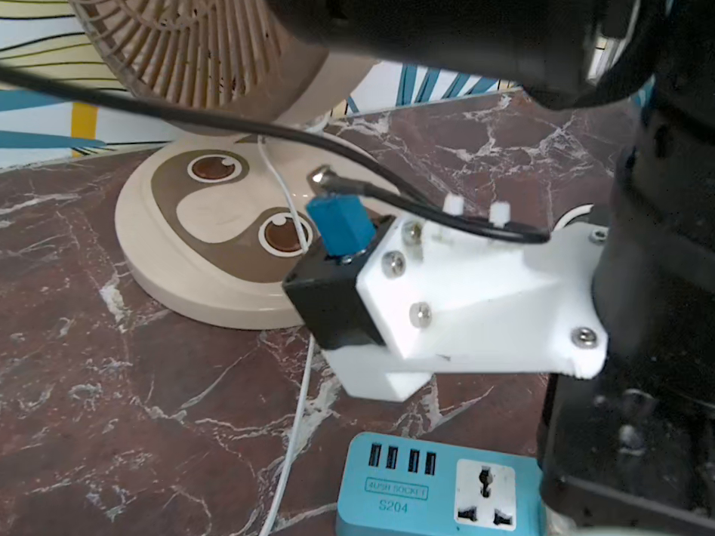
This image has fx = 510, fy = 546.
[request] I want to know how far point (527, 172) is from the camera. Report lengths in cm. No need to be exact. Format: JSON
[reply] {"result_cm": 53}
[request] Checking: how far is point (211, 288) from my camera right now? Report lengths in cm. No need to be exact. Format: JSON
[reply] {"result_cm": 37}
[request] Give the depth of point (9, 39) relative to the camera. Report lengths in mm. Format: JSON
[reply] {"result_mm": 451}
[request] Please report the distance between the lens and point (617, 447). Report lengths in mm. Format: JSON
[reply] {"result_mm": 98}
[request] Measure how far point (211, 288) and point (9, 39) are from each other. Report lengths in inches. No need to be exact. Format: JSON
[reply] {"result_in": 10}
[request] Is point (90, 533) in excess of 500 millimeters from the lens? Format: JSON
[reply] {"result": false}
